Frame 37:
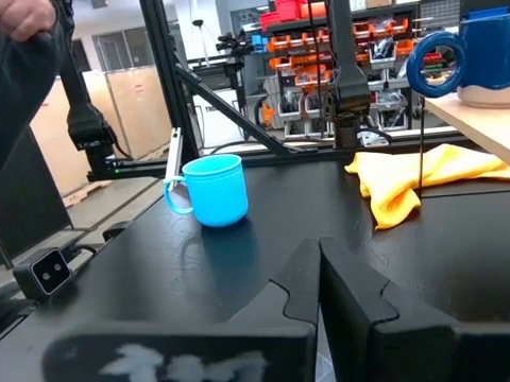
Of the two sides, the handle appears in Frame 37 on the right.
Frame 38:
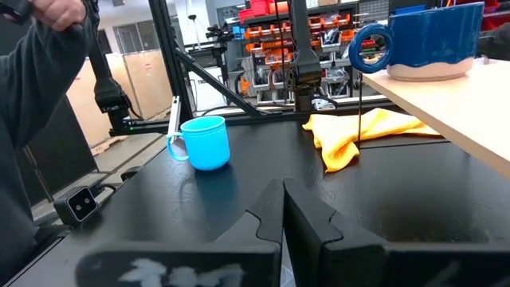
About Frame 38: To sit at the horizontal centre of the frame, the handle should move left.
